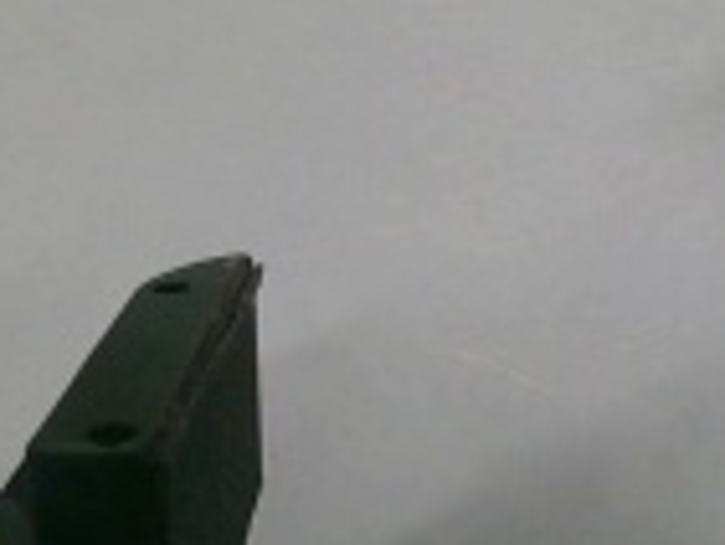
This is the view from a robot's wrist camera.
Give the 3D distance separating pixel (429, 542) and pixel (316, 53). Use millimeters. A rough figure will do. Leave out the unit. -> 83
Which is closer: pixel (707, 465), pixel (249, 110)? -> pixel (707, 465)
How far back from pixel (429, 542) is pixel (38, 151) along the optical axis (millimeters)? A rough figure will do. Leave out the unit. -> 41
Distance of pixel (604, 311) from the lens (millimeters)? A rough figure will do. Leave out the unit. -> 139
Give me the range from the camera to pixel (316, 53). Use millimeters. A rough figure will do. Leave out the unit. -> 172
Can you tell how far pixel (455, 192) is from the camera (millimeters)? A rough figure will do. Leave out the unit. -> 153
